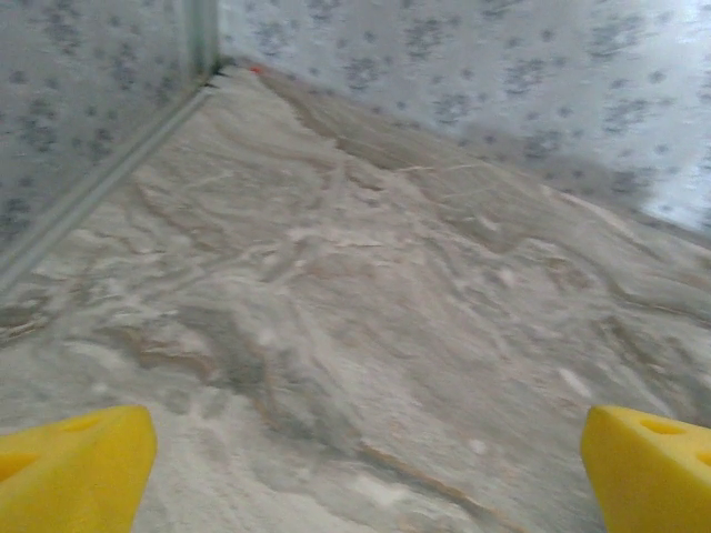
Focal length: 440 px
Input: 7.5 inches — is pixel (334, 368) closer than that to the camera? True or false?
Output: False.
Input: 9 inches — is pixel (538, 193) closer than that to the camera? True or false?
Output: False.
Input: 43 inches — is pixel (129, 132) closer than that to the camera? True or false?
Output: True.
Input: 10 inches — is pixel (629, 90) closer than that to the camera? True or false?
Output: False.
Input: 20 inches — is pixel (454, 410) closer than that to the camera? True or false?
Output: True.
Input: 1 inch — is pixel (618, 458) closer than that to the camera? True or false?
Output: False.
